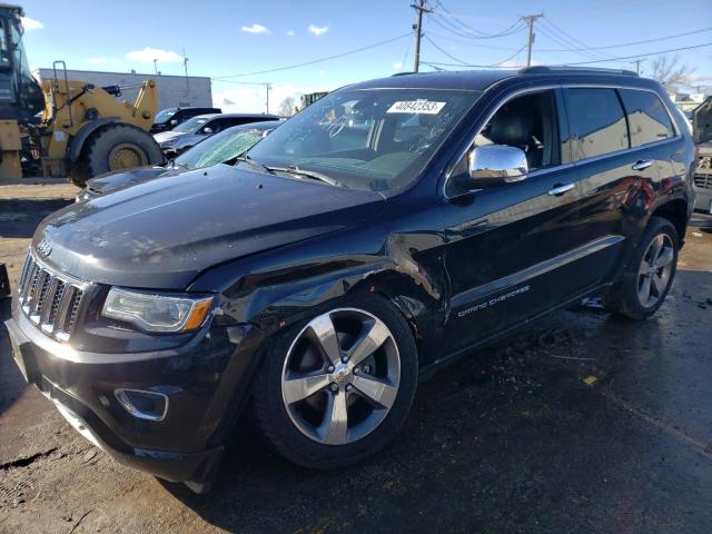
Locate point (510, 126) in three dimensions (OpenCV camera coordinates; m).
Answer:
(0.98, -0.89, 3.45)

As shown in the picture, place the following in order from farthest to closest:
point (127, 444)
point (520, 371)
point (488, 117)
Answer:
1. point (520, 371)
2. point (488, 117)
3. point (127, 444)

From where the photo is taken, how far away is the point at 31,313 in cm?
241

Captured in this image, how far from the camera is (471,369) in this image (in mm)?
3631

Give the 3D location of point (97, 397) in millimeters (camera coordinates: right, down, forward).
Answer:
(-963, 486, 2027)

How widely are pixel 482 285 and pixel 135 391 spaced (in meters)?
1.79

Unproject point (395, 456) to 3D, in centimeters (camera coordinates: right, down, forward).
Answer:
(20, 94, 270)

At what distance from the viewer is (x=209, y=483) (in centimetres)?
222

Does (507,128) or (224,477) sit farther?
(507,128)

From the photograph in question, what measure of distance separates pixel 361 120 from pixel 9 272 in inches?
183

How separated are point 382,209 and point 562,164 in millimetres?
1504

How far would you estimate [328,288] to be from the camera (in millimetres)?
2293

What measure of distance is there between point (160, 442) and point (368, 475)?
99cm

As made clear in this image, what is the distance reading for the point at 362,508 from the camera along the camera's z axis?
2.35 metres

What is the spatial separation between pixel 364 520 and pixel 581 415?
1.50 m

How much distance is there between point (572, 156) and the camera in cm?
349

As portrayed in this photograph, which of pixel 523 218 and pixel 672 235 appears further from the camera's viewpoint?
pixel 672 235

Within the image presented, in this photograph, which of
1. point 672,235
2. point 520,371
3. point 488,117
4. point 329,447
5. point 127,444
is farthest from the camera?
point 672,235

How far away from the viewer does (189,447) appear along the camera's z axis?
6.91 ft

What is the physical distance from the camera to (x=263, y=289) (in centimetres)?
212

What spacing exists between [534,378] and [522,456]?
0.91 m

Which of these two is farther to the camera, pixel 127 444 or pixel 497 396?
pixel 497 396

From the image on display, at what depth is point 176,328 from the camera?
6.63ft
